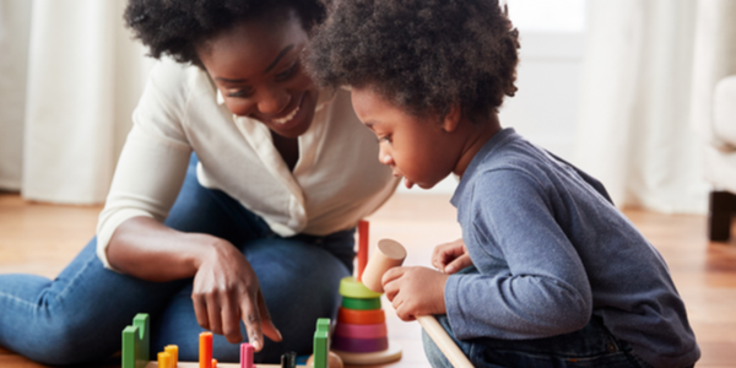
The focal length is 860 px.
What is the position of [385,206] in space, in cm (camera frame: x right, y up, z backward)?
(5, -7, -266)

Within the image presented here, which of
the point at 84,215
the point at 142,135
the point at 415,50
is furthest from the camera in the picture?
the point at 84,215

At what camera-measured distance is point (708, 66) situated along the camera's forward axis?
2.10 meters

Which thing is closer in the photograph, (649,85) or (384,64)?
(384,64)

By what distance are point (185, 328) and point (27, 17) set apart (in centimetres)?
178

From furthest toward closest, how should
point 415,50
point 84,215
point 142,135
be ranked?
1. point 84,215
2. point 142,135
3. point 415,50

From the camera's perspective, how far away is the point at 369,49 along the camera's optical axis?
91cm

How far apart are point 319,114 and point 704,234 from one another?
1460 mm

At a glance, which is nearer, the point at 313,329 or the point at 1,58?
the point at 313,329

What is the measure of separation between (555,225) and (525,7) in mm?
2243

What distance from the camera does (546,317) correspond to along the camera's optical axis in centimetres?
80

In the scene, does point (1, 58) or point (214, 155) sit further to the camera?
point (1, 58)

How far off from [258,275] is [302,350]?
131 millimetres

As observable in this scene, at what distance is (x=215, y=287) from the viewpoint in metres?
1.01

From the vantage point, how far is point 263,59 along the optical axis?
41.8 inches

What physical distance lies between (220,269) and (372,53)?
0.32m

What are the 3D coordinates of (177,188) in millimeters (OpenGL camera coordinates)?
(-281, -6, -1284)

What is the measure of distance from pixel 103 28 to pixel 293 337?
1.56m

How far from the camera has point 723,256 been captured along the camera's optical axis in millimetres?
2049

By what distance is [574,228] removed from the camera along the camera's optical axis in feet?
2.85

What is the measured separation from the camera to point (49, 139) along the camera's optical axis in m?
2.58

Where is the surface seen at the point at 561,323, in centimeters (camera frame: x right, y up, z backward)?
(18, -13, -81)

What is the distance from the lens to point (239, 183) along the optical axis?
4.40 feet
